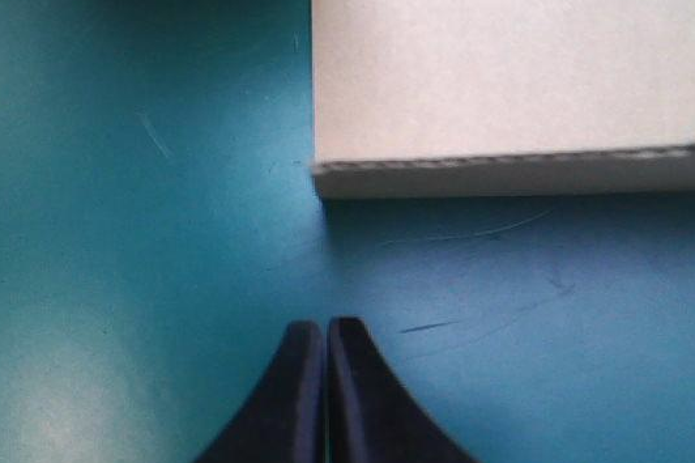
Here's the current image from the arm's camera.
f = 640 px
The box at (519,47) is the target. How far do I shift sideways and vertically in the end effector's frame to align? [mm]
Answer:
To center the box at (519,47) on the tool axis, the gripper moves 57 millimeters to the right and 46 millimeters up.
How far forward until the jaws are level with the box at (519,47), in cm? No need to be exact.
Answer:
Looks like 9 centimeters.
